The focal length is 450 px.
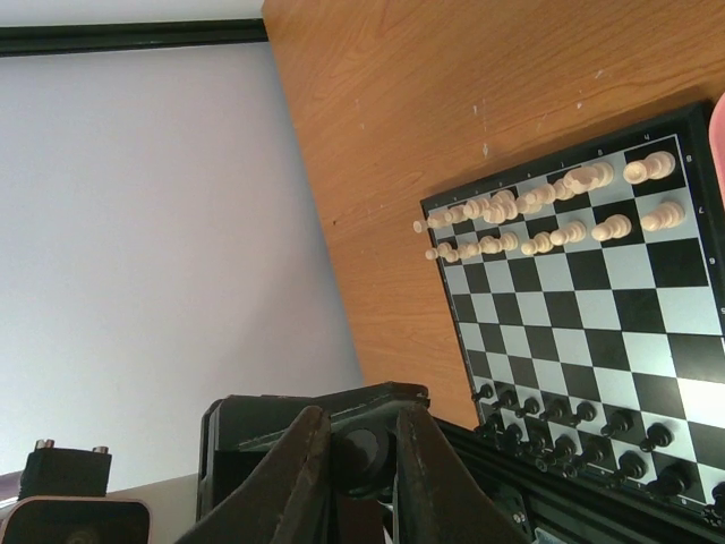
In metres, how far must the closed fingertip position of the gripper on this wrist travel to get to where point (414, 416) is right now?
0.019

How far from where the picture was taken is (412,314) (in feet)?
1.998

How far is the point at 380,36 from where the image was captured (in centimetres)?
50.3

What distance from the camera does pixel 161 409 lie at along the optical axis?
2.340 feet

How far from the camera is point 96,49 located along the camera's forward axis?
68.9cm

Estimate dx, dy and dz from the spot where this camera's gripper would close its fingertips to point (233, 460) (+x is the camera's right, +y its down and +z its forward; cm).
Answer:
(-4.7, 3.3, 6.0)

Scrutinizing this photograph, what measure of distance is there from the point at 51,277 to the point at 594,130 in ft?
2.386

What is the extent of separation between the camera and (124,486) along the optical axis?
0.682m

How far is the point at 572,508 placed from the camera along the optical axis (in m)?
0.449

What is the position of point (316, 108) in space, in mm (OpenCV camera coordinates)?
(-72, -252, 685)

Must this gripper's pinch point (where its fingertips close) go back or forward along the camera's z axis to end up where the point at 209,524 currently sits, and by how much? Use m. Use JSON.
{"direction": "back", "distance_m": 0.045}

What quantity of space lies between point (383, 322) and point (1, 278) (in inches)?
22.01

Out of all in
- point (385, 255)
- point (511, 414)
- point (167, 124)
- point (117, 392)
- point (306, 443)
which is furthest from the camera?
point (167, 124)

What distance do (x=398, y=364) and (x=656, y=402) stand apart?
40.2cm

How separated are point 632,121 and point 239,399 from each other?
0.304m

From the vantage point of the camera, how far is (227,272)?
770 millimetres

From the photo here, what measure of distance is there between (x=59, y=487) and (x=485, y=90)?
15.89 inches

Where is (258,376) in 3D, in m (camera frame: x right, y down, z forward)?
(-0.184, 0.187, 0.784)

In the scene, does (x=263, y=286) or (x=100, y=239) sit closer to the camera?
(x=100, y=239)

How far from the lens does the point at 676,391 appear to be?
1.002 ft

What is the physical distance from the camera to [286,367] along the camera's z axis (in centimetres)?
80.6

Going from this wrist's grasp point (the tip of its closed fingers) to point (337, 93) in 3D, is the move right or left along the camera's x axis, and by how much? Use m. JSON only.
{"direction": "left", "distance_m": 0.037}

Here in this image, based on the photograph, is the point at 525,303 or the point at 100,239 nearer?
the point at 525,303

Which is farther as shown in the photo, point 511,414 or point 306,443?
point 511,414

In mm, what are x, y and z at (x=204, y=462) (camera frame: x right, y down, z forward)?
(-61, 74, 169)

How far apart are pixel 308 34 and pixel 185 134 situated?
0.272 m

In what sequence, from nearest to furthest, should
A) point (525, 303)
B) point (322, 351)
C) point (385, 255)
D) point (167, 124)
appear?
point (525, 303) < point (385, 255) < point (167, 124) < point (322, 351)
